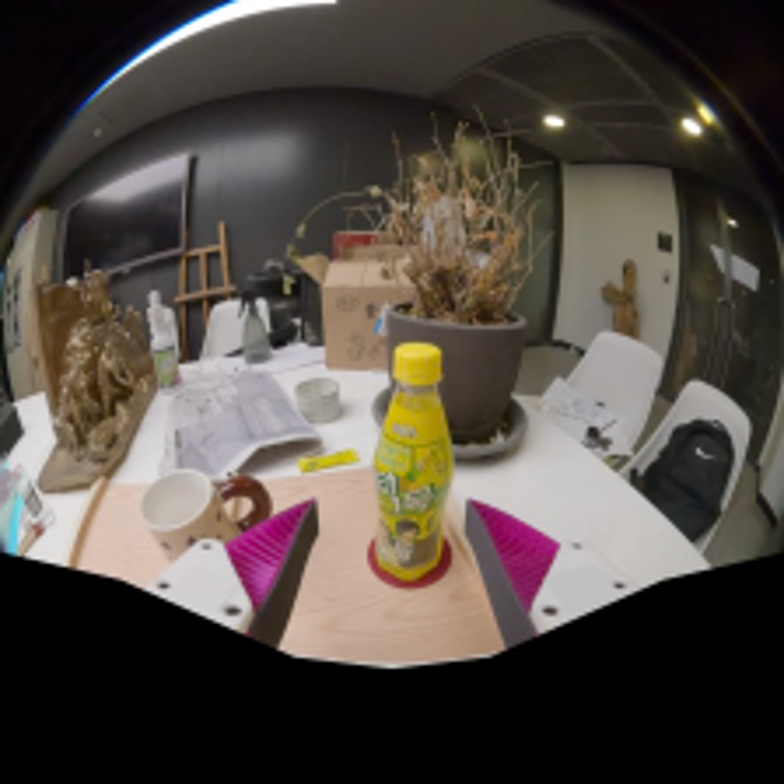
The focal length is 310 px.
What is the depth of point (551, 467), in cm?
42.8
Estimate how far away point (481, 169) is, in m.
2.474
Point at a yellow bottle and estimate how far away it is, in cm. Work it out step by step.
Pixel: (414, 467)
Endpoints: (376, 462), (453, 462)
Size in pixels = 453 - 376 = 77 px
Actual size: about 5.4 cm
Depth = focal length * actual size / size in pixels = 310 * 5.4 / 77 = 21.7 cm
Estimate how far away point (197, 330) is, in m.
2.030
